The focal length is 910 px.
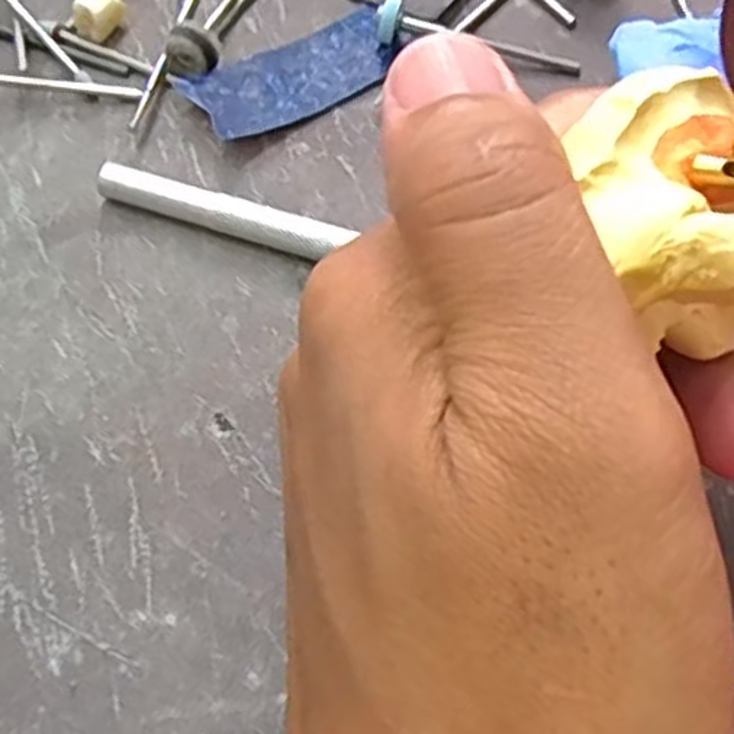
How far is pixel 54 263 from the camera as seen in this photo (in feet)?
0.639

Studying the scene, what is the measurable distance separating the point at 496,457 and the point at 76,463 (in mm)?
111

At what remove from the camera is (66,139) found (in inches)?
8.14

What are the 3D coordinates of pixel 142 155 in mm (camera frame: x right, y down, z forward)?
(-51, -48, 205)

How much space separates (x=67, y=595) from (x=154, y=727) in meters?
0.030

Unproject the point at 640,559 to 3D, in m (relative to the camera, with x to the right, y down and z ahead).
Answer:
(0.027, 0.019, 0.092)

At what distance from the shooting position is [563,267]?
0.098m

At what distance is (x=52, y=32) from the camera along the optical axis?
8.40 inches

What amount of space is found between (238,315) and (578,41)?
102 mm

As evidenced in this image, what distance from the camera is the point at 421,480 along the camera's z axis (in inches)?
3.91

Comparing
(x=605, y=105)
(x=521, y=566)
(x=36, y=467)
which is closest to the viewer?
(x=521, y=566)

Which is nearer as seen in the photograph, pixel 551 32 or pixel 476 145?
pixel 476 145

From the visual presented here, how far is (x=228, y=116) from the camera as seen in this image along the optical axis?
0.201m

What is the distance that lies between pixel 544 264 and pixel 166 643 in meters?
0.108

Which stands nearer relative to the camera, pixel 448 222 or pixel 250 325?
pixel 448 222

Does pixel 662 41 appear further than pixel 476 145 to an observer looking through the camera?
Yes

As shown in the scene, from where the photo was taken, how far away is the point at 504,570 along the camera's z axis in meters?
0.094

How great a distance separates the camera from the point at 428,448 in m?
0.100

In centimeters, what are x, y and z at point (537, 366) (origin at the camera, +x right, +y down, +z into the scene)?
(1.8, 0.0, 9.5)

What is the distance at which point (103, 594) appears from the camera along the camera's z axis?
16.9cm

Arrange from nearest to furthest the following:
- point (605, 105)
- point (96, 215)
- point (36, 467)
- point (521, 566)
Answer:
point (521, 566) → point (605, 105) → point (36, 467) → point (96, 215)

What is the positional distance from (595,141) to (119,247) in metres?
0.116
